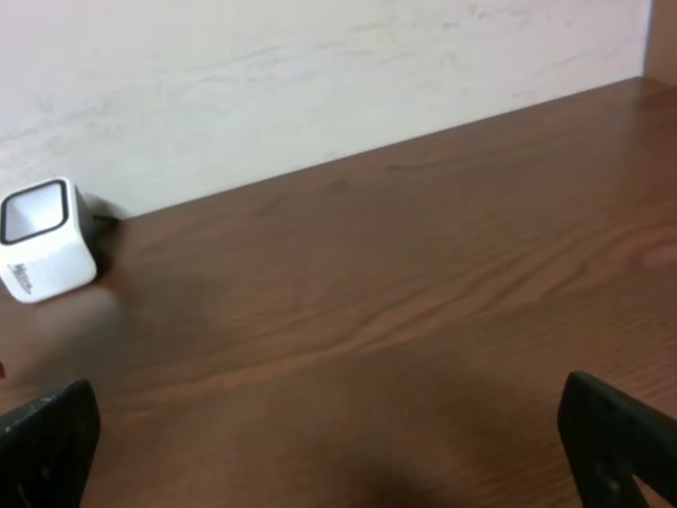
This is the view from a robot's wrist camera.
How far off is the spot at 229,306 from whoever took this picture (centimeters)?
39.3 cm.

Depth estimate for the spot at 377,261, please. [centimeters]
40.3 cm.

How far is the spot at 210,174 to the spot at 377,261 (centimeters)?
29.0 cm.

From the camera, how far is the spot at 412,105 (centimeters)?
59.1 cm.

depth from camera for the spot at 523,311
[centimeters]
31.9 cm.

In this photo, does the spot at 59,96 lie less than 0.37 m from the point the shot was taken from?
No.

